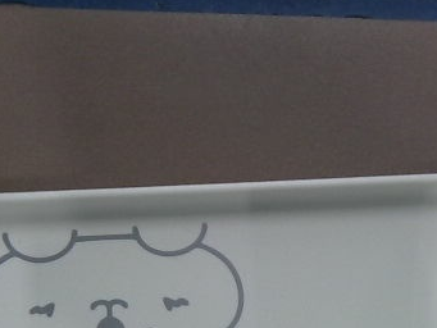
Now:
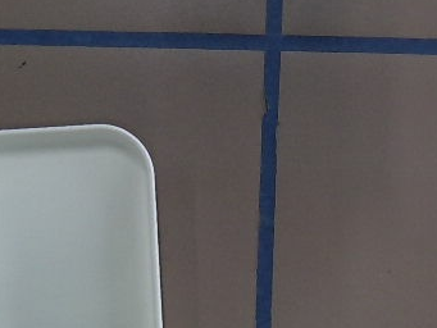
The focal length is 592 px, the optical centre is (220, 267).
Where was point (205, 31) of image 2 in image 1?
out of view
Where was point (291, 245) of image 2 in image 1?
out of view
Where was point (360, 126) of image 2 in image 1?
out of view
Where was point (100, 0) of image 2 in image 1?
out of view
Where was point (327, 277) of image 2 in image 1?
out of view
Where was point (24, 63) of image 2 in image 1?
out of view
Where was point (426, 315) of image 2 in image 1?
out of view
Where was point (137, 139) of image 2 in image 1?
out of view
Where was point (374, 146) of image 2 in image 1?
out of view
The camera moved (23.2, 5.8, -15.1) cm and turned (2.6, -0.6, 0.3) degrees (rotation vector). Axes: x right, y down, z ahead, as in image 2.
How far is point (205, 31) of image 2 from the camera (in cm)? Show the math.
In image 1: out of view, so can't triangulate
Estimated depth ≈ 37.6 cm
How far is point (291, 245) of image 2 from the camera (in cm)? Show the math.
In image 1: out of view, so can't triangulate
Estimated depth ≈ 37.6 cm
